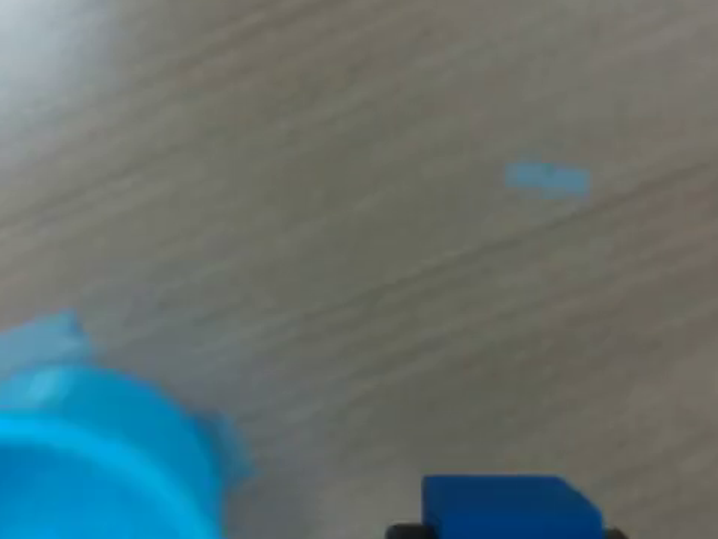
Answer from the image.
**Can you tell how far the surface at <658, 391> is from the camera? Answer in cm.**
Approximately 28.3 centimetres

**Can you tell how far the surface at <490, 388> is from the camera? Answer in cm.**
Approximately 27.9 centimetres

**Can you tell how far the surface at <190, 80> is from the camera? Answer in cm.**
Approximately 25.5 centimetres

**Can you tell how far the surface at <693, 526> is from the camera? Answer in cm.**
Approximately 29.2 centimetres

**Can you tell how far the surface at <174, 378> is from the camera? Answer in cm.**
Approximately 27.0 centimetres

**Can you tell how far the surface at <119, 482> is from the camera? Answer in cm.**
Approximately 27.2 centimetres

